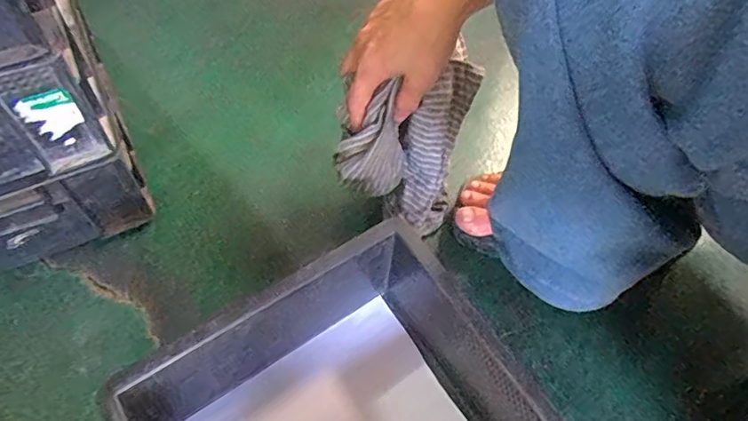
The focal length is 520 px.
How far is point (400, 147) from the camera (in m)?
0.444
